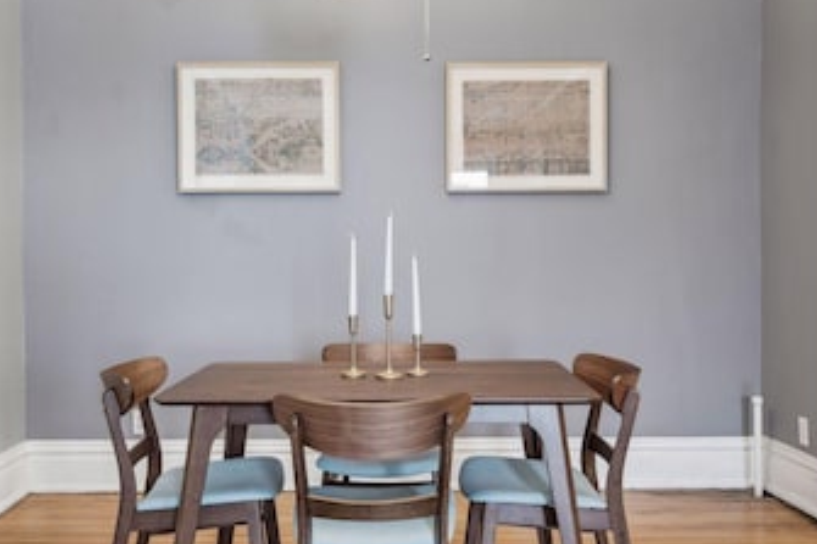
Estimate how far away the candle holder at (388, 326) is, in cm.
267.5
